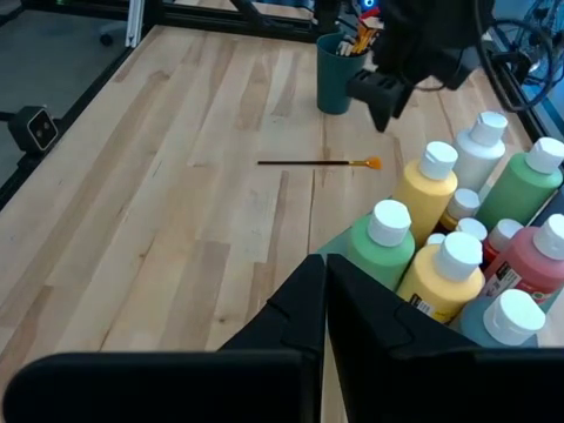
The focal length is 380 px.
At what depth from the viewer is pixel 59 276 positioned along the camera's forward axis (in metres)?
0.401

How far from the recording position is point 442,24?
13.89 inches

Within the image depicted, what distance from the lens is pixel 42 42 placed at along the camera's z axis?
2.390m

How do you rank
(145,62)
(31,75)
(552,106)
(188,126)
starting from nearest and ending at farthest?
(188,126) < (145,62) < (31,75) < (552,106)

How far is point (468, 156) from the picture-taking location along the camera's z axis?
365 millimetres

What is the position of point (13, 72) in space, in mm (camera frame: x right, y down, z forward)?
(-1490, -774, 2151)

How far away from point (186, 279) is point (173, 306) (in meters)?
0.033

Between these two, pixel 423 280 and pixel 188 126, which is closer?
pixel 423 280

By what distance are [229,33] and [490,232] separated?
66.8cm

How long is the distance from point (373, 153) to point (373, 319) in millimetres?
523

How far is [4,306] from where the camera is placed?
37.7cm

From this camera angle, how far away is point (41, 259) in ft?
1.358

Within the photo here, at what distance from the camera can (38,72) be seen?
7.110 ft

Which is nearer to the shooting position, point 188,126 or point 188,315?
point 188,315

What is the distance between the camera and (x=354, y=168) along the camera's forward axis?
0.542 m

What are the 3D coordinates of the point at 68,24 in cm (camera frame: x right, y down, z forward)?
(-142.9, -125.8, 258.0)

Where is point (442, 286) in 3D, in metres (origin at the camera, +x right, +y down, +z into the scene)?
(0.110, 0.051, 0.257)

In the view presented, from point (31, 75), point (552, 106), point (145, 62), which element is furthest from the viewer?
point (552, 106)

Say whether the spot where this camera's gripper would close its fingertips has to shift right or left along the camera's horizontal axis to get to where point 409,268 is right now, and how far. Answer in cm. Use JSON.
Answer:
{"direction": "right", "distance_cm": 8.5}

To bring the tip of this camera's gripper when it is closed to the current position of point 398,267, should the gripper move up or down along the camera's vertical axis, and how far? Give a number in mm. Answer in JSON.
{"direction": "down", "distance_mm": 23}

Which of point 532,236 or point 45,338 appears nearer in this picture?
point 532,236

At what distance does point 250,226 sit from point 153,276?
0.123 metres

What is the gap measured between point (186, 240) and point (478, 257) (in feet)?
1.020

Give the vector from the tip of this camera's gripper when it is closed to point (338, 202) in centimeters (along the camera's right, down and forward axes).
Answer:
(6.0, -2.9, 38.6)

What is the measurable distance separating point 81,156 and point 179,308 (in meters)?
0.276

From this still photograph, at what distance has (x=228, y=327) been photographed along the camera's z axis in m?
0.375

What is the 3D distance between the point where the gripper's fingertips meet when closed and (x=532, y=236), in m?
0.249
